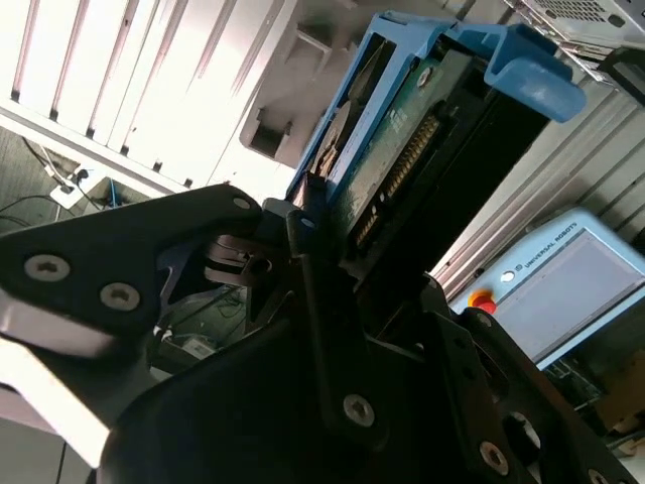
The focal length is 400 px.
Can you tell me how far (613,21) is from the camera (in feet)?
0.869

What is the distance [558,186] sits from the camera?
0.505 meters

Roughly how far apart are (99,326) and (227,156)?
43.4cm

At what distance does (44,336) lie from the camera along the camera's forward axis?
0.064 m

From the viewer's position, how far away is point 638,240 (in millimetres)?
550

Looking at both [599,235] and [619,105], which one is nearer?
[619,105]

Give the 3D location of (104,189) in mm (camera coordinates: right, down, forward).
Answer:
(-751, -177, 1380)

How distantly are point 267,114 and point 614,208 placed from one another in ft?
1.526

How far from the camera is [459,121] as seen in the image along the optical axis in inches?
3.71

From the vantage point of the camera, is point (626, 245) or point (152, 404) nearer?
point (152, 404)

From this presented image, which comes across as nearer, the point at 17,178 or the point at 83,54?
the point at 83,54

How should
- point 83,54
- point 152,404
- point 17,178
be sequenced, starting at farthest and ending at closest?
point 17,178 > point 83,54 > point 152,404

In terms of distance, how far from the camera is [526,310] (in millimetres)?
574

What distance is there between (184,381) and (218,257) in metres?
0.046

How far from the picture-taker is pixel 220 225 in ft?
0.324

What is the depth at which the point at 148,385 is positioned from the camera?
0.067 metres

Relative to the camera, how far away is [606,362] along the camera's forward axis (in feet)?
6.237

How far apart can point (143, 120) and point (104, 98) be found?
45mm

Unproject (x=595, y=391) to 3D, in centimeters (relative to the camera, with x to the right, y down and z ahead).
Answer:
(131.6, 72.7, 189.4)

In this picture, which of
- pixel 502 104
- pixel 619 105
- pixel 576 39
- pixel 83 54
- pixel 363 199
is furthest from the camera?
pixel 619 105

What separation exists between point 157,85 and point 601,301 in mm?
656

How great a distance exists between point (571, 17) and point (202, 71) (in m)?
0.341

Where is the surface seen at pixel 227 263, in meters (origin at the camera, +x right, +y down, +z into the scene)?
(-0.025, 0.006, 0.107)
